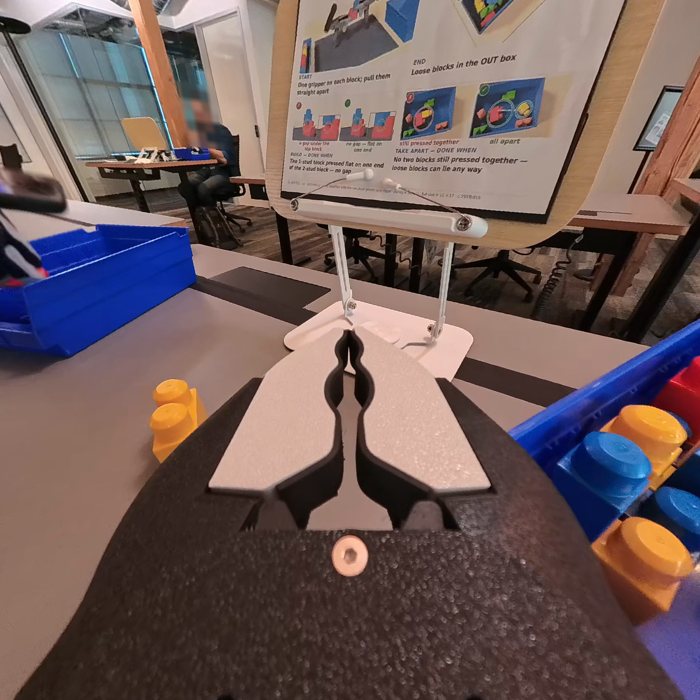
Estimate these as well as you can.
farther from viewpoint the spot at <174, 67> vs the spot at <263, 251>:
the spot at <174, 67>
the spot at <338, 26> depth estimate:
0.28 m
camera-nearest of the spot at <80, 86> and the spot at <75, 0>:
the spot at <75, 0>
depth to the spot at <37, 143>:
4.72 m
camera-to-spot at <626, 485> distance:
0.14 m
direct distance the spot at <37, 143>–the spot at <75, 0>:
2.22 m
